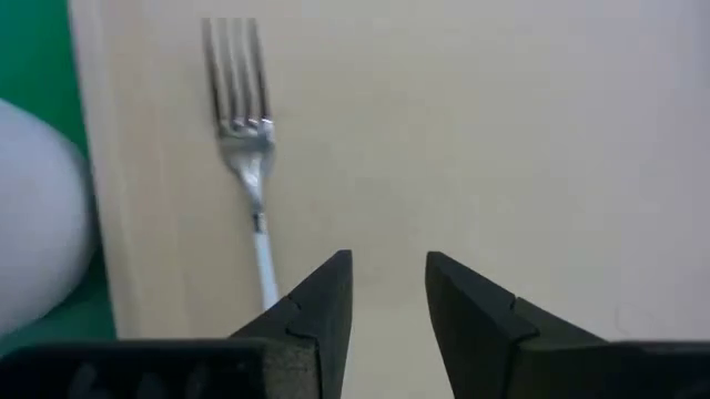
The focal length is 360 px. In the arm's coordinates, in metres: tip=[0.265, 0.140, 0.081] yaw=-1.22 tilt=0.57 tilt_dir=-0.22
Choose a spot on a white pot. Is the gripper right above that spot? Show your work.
White pot: pixel (33, 237)
Where the gripper would land: (320, 258)
Offset right in the picture ≈ -0.119 m
Offset up in the picture ≈ 0.009 m
Picture right, in the arm's axes = (cos(yaw), sin(yaw)) = (cos(-1.22), sin(-1.22)) = (0.344, -0.939)
Picture up, in the arm's axes = (-sin(yaw), cos(yaw)) = (0.939, 0.344)
Move = offset right × picture right + offset up × picture up = -0.119 × (0.344, -0.939) + 0.009 × (0.939, 0.344) = (-0.032, 0.115) m
New position = tip + move = (0.265, 0.140) + (-0.032, 0.115) = (0.233, 0.255) m
Length of the move = √((-0.032)² + 0.115²) = 0.119 m
Lined up (within 0.02 m)? 0.119 ≥ 0.02, so no
